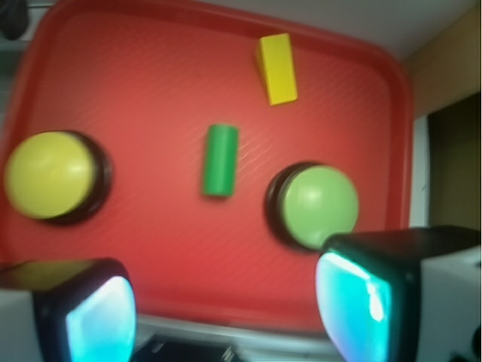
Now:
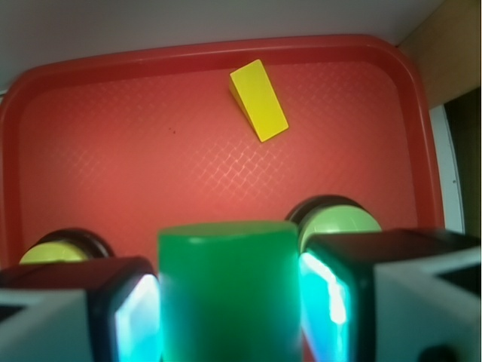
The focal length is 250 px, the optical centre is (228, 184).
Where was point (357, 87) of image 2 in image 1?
[359, 85]
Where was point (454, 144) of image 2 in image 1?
[430, 156]
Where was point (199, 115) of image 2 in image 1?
[223, 68]
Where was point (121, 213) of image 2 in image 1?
[131, 131]
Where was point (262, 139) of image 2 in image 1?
[272, 102]
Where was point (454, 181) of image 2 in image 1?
[423, 188]
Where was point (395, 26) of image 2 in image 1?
[401, 43]
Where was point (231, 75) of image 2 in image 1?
[261, 39]
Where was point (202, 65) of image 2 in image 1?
[236, 29]
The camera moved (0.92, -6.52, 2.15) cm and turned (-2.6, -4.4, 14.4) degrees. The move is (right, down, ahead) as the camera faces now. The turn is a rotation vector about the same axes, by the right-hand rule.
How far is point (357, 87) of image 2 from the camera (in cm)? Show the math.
In image 1: (359, 85)
Lens distortion: small
With the camera's turn undone = (359, 85) rotated by (2.6, 4.4, -14.4) degrees = (355, 33)
Parallax in y = 33 - 87 = -54 px
Pixels from centre = 33 - 184 = -151 px
Depth = (focal length * move down - pixels from centre * move ahead) / parallax = (250 * (-6.52) - (-151) * 2.15) / (-54) = (-1630 - (-324.65)) / (-54) = -1305.35 / (-54) = 24.2 cm
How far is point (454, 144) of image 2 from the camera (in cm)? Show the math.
In image 1: (430, 156)
Lens distortion: too large to triangulate
Estimated depth ~ 23.7 cm
